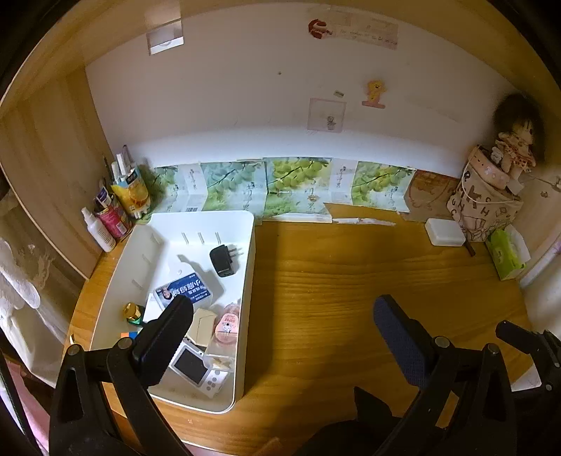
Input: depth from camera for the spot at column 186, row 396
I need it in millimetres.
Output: 227
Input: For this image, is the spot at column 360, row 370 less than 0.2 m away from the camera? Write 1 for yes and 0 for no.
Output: 0
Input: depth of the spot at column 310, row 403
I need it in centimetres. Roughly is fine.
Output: 24
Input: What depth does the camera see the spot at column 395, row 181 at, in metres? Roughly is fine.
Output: 0.47
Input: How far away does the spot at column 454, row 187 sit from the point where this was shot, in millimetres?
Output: 457
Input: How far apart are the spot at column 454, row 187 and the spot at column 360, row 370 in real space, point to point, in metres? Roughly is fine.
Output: 0.54
